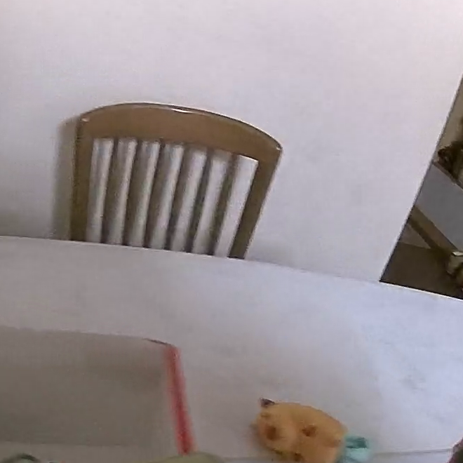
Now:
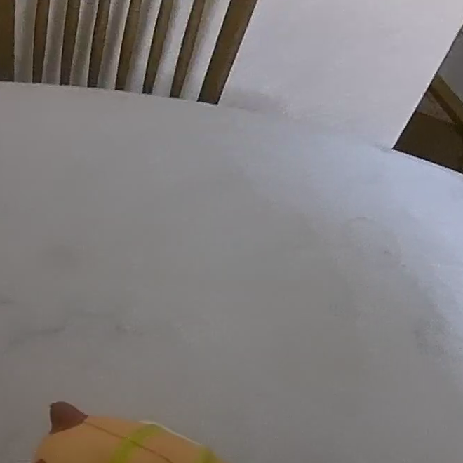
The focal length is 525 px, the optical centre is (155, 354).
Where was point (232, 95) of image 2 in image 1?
[254, 250]
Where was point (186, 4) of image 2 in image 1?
[219, 177]
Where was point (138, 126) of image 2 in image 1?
[239, 279]
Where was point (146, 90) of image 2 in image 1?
[187, 249]
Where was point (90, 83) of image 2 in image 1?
[144, 242]
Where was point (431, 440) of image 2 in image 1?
[423, 430]
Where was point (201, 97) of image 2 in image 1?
[231, 254]
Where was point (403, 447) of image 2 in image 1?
[408, 433]
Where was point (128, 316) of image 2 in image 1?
[264, 376]
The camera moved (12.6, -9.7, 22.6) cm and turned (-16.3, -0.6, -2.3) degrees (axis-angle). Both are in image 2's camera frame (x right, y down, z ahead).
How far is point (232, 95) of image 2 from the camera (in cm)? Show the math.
In image 1: (254, 250)
Lens distortion: too large to triangulate
Depth by eye ≈ 104.6 cm
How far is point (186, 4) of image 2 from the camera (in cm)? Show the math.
In image 1: (219, 177)
Lens distortion: too large to triangulate
Depth by eye ≈ 78.0 cm
